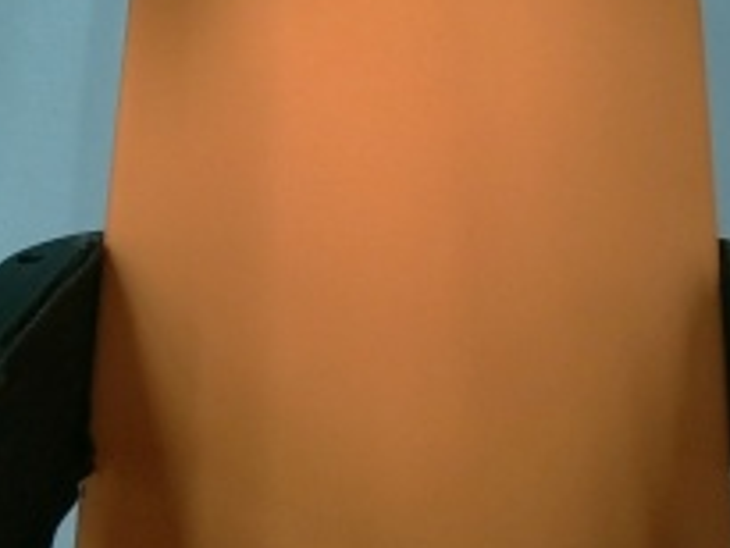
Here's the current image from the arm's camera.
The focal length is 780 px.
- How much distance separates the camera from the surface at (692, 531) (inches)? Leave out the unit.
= 3.1
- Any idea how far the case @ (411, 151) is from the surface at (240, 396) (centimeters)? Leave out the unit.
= 3.1
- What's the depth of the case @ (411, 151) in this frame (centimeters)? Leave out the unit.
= 8.3
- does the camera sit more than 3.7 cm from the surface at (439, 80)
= yes
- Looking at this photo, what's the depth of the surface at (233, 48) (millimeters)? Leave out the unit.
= 84
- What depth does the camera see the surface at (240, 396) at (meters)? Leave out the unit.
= 0.079
